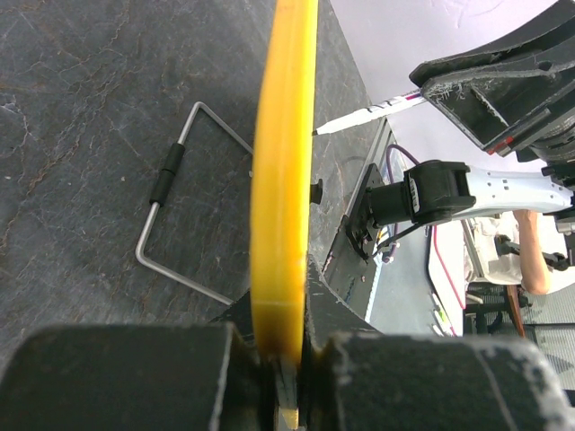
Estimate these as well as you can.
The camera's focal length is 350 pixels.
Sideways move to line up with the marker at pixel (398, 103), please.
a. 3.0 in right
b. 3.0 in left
a.
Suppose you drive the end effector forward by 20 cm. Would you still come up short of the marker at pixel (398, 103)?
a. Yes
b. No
b.
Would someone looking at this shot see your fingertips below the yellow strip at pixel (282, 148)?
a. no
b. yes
b.
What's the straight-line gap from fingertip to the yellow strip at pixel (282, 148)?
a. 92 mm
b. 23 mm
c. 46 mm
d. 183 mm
a.
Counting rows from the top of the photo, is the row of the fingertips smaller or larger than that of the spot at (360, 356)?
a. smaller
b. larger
a.
